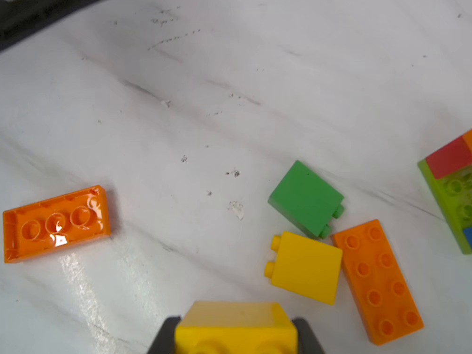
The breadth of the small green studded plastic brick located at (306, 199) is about 39mm.
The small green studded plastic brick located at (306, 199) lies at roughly 208mm from the camera.
